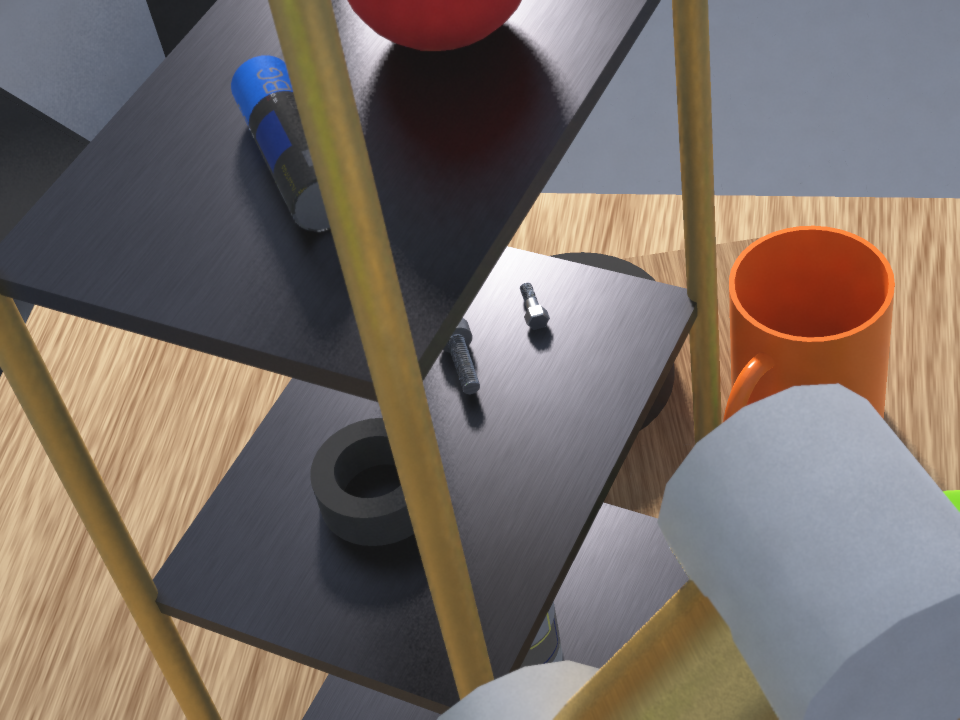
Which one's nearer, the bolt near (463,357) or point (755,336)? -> bolt near (463,357)
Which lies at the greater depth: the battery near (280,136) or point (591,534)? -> point (591,534)
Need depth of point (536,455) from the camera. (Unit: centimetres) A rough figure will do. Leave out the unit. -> 67
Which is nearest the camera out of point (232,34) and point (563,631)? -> point (232,34)
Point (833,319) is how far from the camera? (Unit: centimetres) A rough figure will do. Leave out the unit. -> 89
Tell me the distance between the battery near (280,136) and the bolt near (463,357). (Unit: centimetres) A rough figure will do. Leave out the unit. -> 21
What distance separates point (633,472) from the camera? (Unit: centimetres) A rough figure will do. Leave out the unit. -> 90
